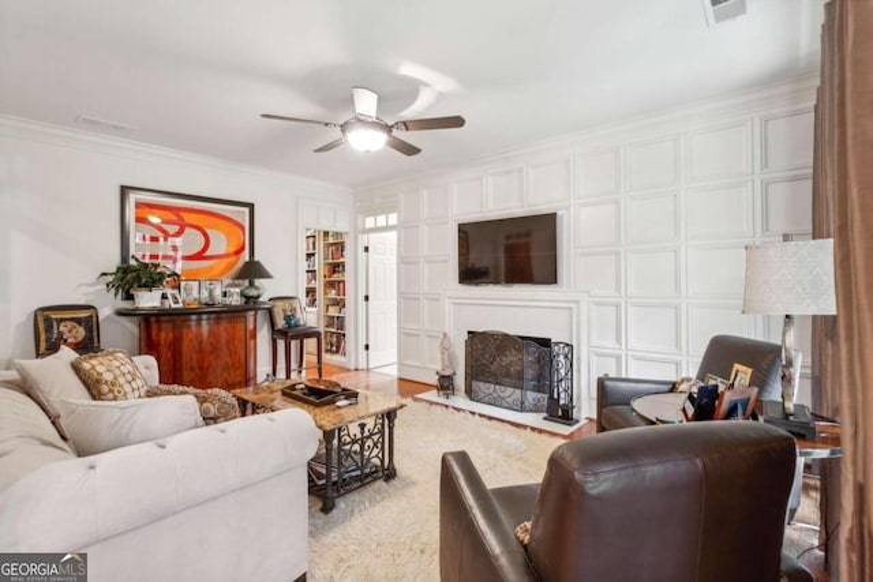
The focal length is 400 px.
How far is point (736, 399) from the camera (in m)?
1.637
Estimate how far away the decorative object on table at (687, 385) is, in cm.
241.2
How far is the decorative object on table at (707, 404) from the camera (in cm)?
170.5
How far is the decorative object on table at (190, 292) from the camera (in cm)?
430.1
